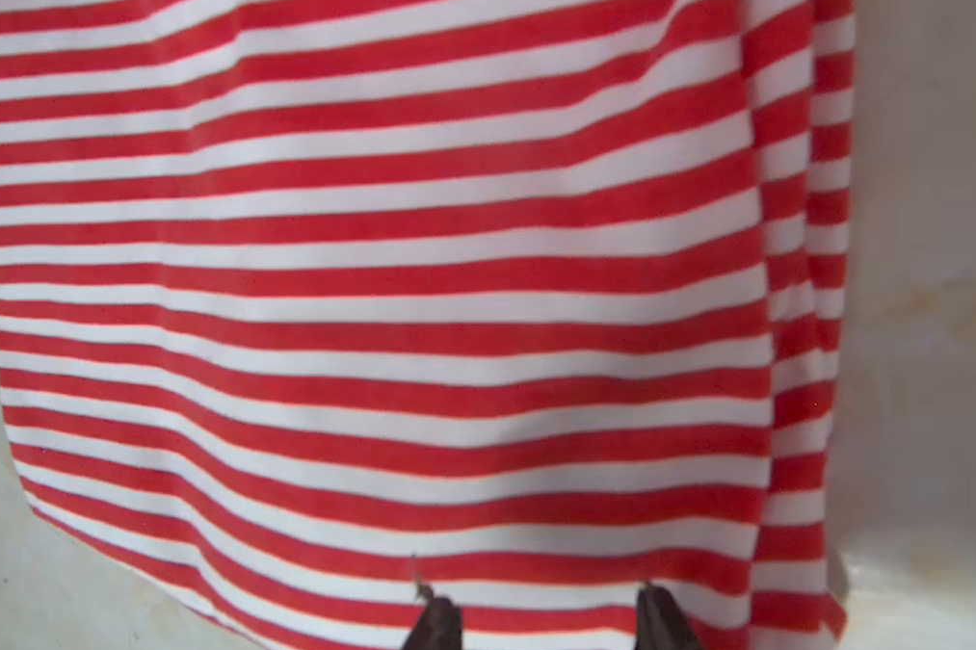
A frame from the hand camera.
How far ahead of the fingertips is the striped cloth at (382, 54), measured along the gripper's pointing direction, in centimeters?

The striped cloth at (382, 54): 5.4 cm.

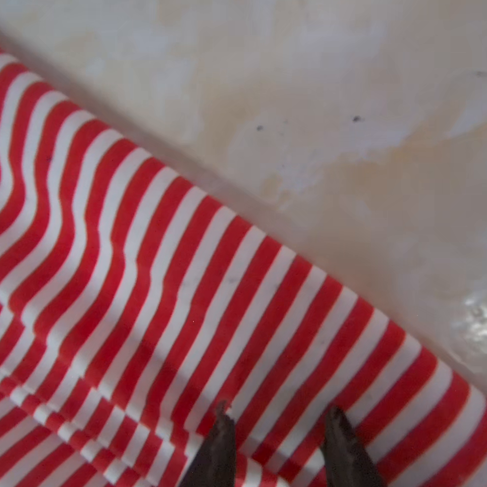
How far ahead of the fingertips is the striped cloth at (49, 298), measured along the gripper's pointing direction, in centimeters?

The striped cloth at (49, 298): 2.4 cm.

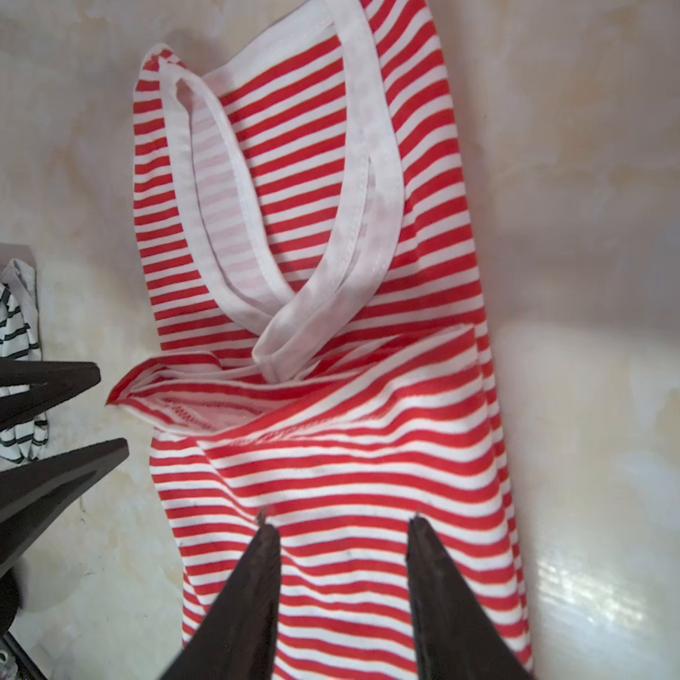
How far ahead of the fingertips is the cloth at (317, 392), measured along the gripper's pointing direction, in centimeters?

The cloth at (317, 392): 6.2 cm.

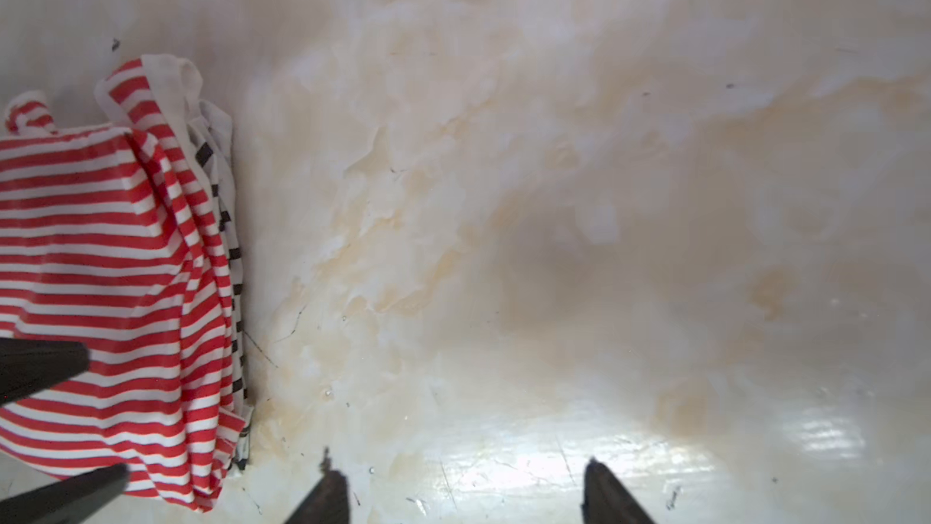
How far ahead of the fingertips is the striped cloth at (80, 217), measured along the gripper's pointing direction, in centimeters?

The striped cloth at (80, 217): 10.0 cm.

